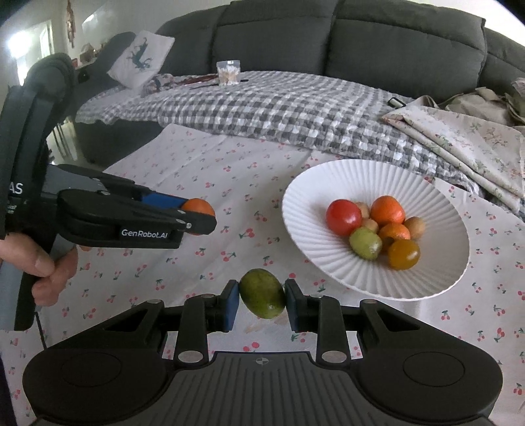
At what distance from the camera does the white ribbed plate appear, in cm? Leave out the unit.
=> 29.5
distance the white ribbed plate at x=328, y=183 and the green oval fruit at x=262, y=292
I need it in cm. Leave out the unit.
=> 20.5
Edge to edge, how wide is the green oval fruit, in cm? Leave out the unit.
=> 2.3
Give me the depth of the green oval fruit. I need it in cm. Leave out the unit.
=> 12.9
